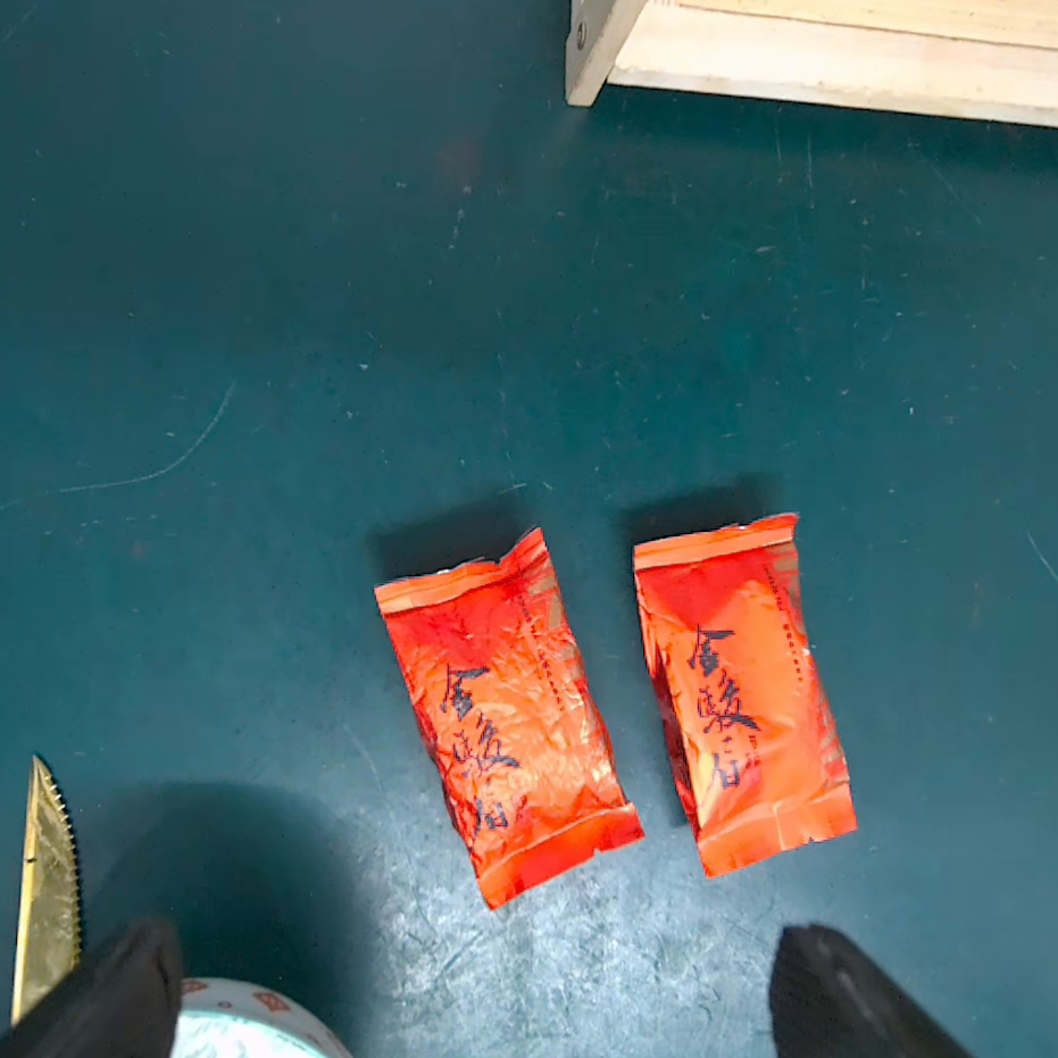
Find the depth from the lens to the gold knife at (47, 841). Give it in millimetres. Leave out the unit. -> 232
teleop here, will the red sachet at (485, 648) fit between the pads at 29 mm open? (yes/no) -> no
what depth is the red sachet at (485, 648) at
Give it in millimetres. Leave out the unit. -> 225
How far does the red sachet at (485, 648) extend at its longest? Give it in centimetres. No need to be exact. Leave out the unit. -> 9
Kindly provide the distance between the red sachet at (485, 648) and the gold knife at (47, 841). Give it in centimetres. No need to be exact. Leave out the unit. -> 14
